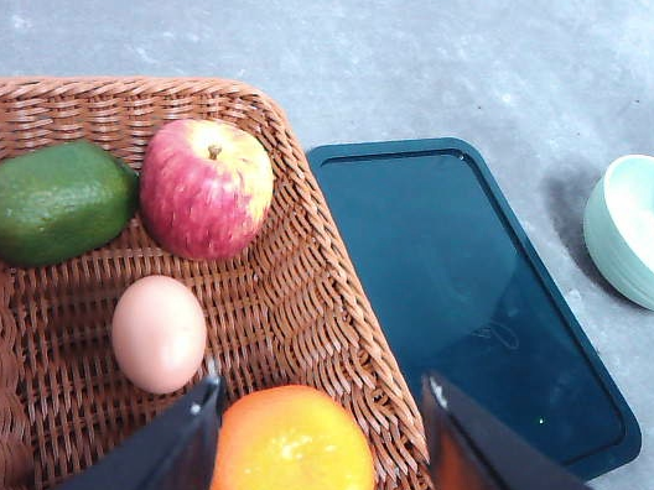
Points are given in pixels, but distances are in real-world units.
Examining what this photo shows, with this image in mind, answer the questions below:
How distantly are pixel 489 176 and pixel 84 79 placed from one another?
0.310 m

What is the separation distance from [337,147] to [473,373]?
19.1cm

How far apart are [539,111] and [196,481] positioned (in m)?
0.539

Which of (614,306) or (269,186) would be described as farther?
(614,306)

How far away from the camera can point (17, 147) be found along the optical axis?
1.026ft

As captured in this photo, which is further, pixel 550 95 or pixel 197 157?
pixel 550 95

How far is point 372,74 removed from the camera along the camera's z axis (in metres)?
0.504

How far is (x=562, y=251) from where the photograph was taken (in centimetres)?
45.5

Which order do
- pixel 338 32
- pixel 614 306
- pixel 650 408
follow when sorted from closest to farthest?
pixel 650 408 < pixel 614 306 < pixel 338 32

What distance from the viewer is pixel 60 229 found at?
0.896 ft

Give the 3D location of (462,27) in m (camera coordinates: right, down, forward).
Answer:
(0.143, -0.229, 0.600)

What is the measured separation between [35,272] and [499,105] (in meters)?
0.426

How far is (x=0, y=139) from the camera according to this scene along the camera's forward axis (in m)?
0.305

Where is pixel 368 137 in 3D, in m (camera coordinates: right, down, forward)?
(0.034, -0.087, 0.456)

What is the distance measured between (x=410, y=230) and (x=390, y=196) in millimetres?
32

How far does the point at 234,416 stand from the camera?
241 millimetres

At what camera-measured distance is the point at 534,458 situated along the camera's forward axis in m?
0.088

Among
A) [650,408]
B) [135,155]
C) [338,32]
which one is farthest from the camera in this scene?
[338,32]

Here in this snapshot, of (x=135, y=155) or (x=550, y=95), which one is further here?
(x=550, y=95)

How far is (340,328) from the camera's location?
0.958 ft

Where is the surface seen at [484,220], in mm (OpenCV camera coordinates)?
(124, -19, 442)

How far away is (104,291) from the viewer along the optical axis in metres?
0.304

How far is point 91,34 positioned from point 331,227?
253 millimetres
